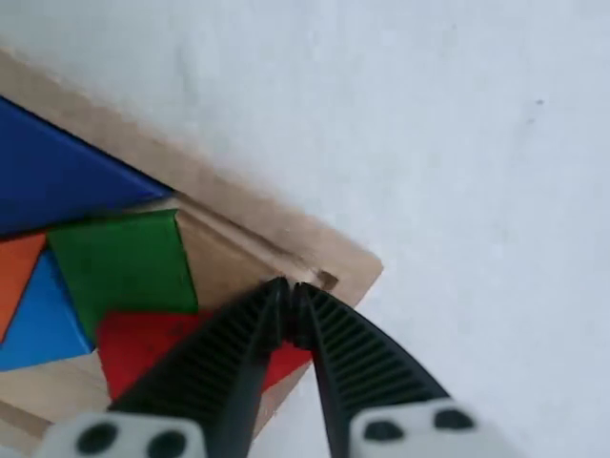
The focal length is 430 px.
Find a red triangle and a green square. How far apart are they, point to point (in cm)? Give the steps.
Red triangle: at (132, 339), depth ~ 12.4 cm
Green square: at (124, 262), depth ~ 12.3 cm
Gap across the image ~ 2.2 cm
Depth gap = 12.4 - 12.3 = 0.1 cm
Total distance = sqrt(gap across the image**2 + depth gap**2) = sqrt(2.2**2 + 0.1**2) = 2.2 cm
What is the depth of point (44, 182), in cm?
11.8
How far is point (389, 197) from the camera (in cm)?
12.6
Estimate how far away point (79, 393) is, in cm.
15.4
